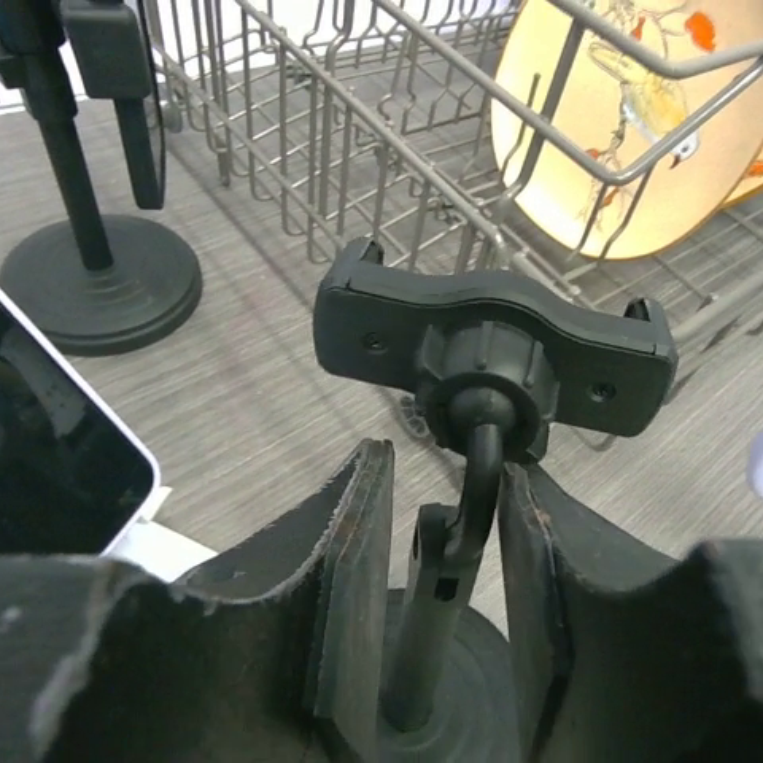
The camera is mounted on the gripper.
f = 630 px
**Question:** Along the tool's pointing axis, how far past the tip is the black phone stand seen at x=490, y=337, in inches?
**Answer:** 0.2 in

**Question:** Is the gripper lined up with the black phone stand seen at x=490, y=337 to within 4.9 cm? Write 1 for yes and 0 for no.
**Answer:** 1

